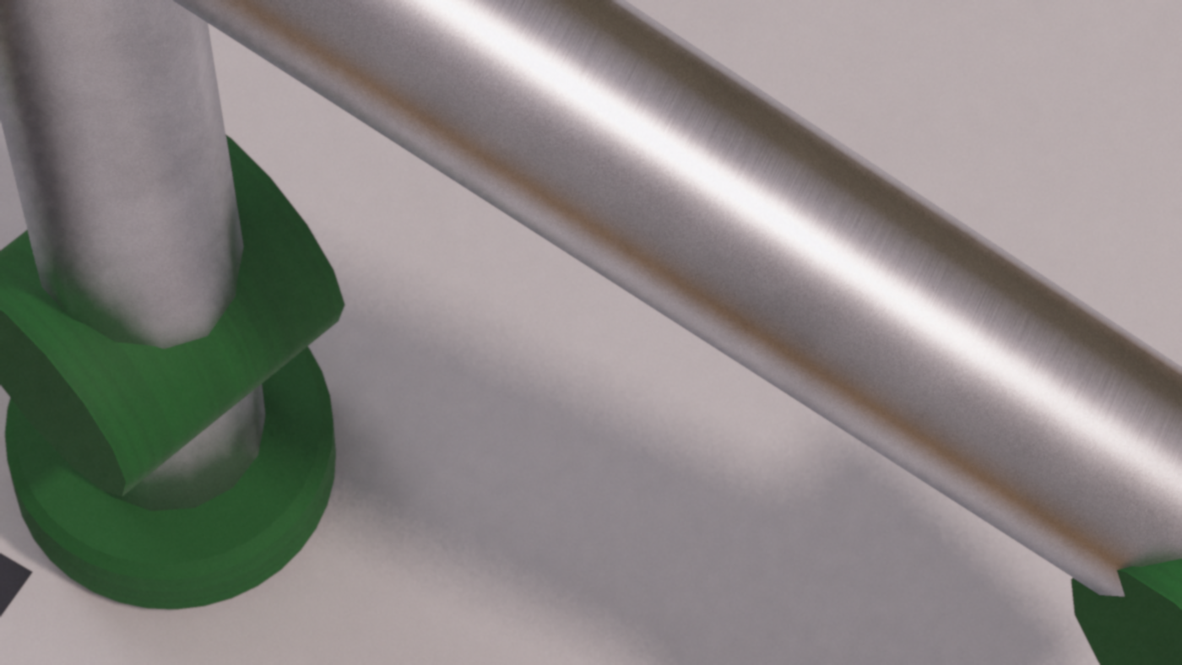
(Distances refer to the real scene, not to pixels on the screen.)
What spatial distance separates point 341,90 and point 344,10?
1.05 inches

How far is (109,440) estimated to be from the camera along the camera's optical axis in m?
1.412

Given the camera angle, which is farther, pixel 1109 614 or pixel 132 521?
pixel 132 521

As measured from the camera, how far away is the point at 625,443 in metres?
1.579

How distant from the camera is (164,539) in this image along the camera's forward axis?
152.2 centimetres

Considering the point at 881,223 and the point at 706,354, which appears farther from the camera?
the point at 706,354

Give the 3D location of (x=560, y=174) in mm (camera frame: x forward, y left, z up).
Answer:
(1194, 8, 42)

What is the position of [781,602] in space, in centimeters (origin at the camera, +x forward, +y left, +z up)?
(155.4, -6.5, -9.3)

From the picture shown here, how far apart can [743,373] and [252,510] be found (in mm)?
185

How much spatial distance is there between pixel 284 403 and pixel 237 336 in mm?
119

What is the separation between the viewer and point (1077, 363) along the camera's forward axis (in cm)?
122.7

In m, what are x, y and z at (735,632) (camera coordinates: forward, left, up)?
(1.549, -0.049, -0.103)

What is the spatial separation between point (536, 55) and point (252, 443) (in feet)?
1.213

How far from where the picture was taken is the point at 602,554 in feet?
5.120

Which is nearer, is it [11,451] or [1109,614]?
[1109,614]

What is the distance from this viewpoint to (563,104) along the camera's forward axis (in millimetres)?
1188

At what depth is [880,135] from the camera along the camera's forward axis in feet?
5.356

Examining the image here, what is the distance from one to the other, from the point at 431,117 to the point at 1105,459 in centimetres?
20.6

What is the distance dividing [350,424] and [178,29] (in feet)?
1.089

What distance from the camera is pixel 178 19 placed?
1.267 metres

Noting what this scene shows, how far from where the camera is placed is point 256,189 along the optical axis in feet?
4.685
